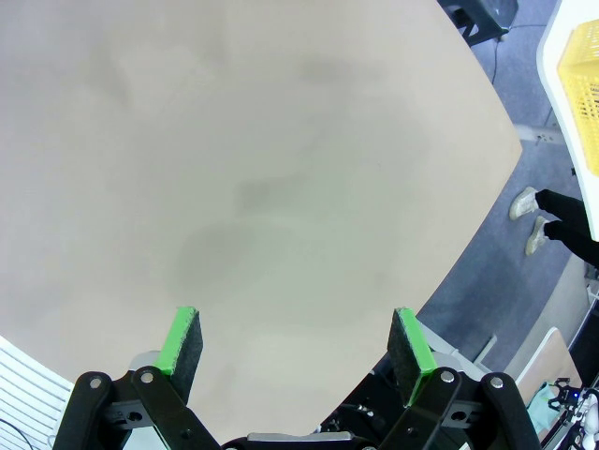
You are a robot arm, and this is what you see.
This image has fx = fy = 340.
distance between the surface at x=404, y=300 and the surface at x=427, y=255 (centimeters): 6.3
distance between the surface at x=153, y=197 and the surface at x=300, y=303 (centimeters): 18.3
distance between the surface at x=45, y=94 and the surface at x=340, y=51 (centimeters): 27.6
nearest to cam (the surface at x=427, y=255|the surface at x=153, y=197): surface at x=153, y=197
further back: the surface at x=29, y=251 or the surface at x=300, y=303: surface at x=300, y=303
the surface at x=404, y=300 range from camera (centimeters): 40.6
